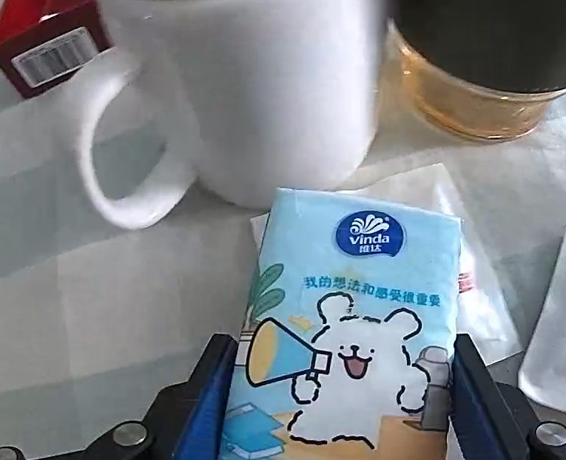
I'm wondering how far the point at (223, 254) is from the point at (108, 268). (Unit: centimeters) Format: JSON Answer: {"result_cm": 4.9}
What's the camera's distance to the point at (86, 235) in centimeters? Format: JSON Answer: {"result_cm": 18.3}
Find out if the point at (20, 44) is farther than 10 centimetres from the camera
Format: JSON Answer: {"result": true}
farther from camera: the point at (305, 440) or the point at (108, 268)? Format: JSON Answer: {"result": "point at (108, 268)"}
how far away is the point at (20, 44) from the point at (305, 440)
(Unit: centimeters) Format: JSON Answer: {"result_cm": 22.4}
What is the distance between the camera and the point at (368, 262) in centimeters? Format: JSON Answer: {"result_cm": 11.0}
